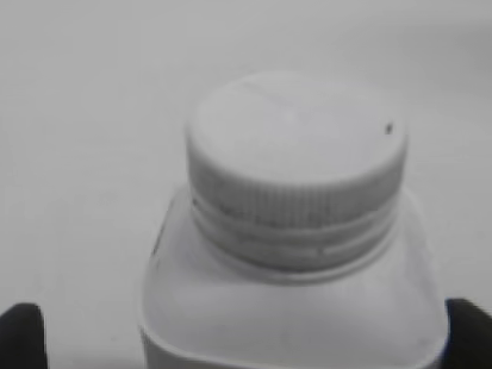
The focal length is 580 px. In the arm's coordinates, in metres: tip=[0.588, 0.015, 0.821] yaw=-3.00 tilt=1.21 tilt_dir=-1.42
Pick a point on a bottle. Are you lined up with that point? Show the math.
Bottle: at (292, 324)
Going straight down, the gripper lands at: (238, 345)
Gap right in the picture ≈ 0.009 m
Gap up in the picture ≈ -0.008 m (measured in the arm's xy plane; from this camera angle, the point appears above the landing spot)
Picture right, in the arm's axes = (cos(yaw), sin(yaw)) = (cos(-3.00), sin(-3.00)) = (-0.990, -0.141)
Picture up, in the arm's axes = (-sin(yaw), cos(yaw)) = (0.141, -0.990)
Move = gap right × picture right + gap up × picture up = 0.009 × (-0.990, -0.141) + (-0.008) × (0.141, -0.990) = (-0.010, 0.007) m
New position = tip + move = (0.588, 0.015) + (-0.010, 0.007) = (0.578, 0.022) m
Length of the move = √((-0.010)² + 0.007²) = 0.012 m
Lined up (within 0.02 m)? 0.012 < 0.02, so yes
